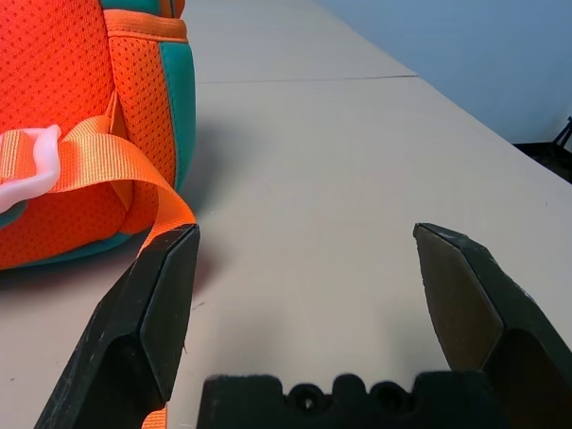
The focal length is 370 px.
[INFO] nearest pick (the point at (218, 395), the point at (294, 166)): The point at (218, 395)
[INFO] the point at (109, 317)–the point at (218, 395) distance: 3 cm
[INFO] the point at (119, 317) depth: 8 cm
